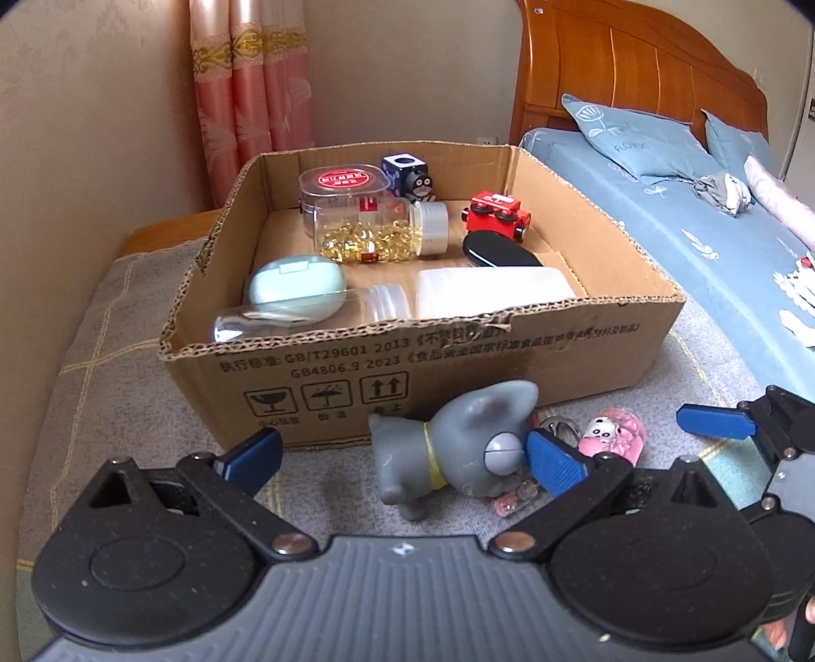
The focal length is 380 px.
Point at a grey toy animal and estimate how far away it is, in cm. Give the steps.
Position in the image: (471, 446)
Edge pixels: (376, 471), (527, 433)
Size in the image = √((527 − 376)² + (471 − 433)²) = 156 px
Actual size ≈ 5.9 cm
Distance = focal length × actual size ÷ size in the image = 380 × 5.9 ÷ 156 = 14.4 cm
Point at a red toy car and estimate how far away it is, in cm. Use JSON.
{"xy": [496, 212], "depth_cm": 27.5}
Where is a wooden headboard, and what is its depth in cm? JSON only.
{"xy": [621, 54], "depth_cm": 91.1}
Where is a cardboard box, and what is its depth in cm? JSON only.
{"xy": [598, 341], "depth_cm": 16.5}
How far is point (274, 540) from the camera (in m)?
0.061
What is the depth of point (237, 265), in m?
0.227
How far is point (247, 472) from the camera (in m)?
0.105
